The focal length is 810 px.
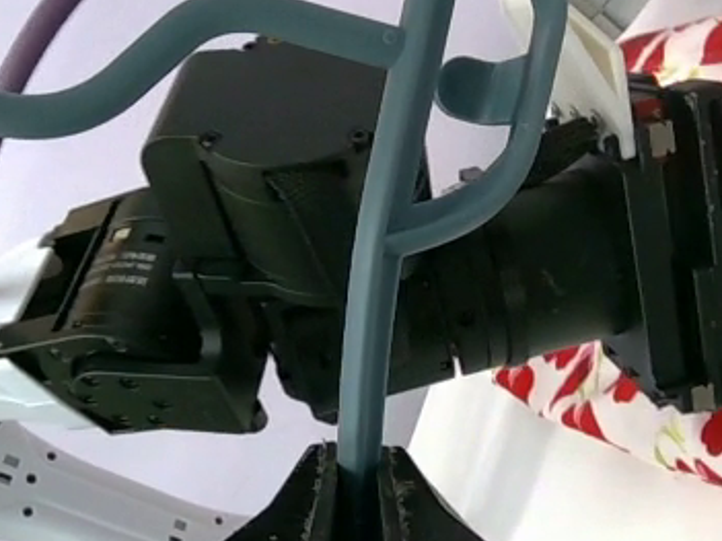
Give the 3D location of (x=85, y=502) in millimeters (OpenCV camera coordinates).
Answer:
(-154, 130, 442)

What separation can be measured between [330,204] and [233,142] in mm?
27

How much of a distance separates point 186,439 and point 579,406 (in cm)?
52.6

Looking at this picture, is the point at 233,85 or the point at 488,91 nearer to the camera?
the point at 488,91

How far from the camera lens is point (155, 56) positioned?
0.13 m

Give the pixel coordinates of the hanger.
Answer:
[389, 227]

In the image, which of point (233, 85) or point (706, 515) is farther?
point (706, 515)

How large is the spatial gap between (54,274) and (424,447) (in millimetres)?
479

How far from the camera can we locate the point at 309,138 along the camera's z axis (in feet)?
0.62

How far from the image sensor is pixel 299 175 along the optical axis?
189 mm

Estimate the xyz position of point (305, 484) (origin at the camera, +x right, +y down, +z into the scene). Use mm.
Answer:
(-8, 31, 114)

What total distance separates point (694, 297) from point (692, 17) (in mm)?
315

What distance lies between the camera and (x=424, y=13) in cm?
11.7

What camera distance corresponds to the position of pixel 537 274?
23.3 cm

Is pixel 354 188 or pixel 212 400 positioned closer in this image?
pixel 354 188

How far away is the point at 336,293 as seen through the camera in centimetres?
21.5

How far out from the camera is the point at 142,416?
268 millimetres

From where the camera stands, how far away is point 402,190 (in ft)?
0.40
